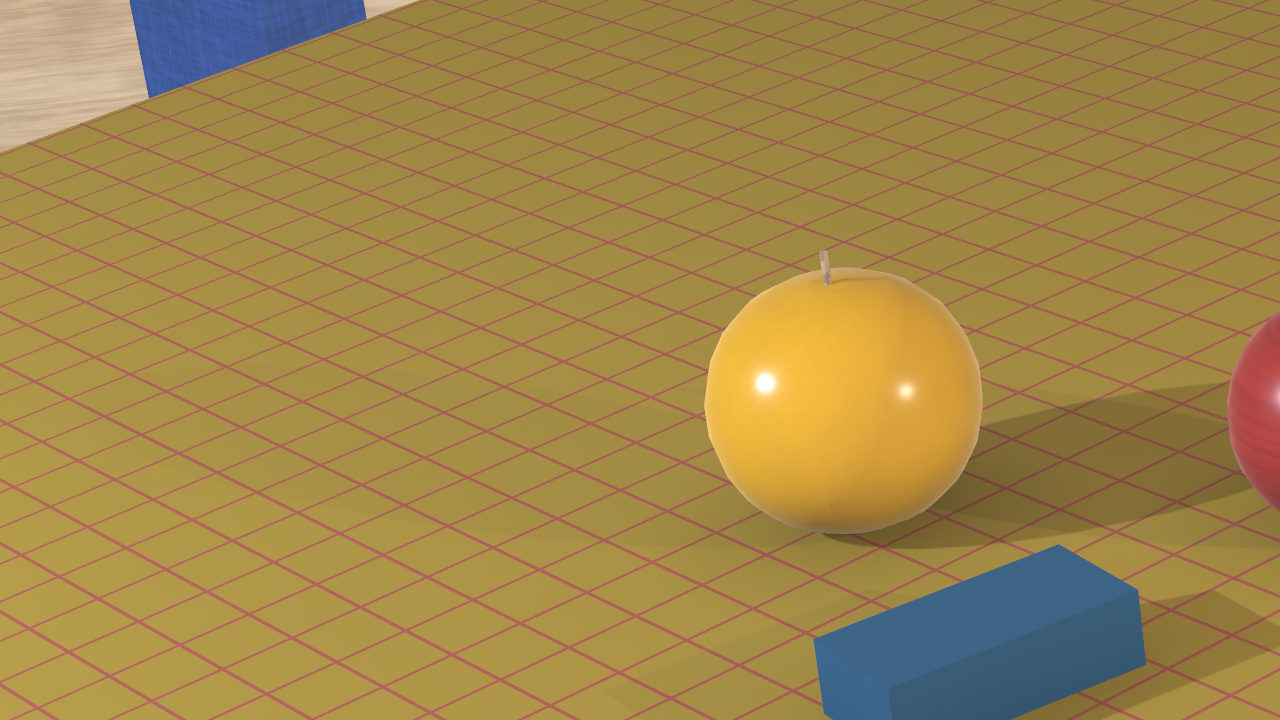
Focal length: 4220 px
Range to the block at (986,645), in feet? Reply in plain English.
Close to 3.8 ft.
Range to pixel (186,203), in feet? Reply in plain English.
Close to 5.4 ft.
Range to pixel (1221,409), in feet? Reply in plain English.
Close to 4.4 ft.
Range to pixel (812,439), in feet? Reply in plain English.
Close to 4.1 ft.
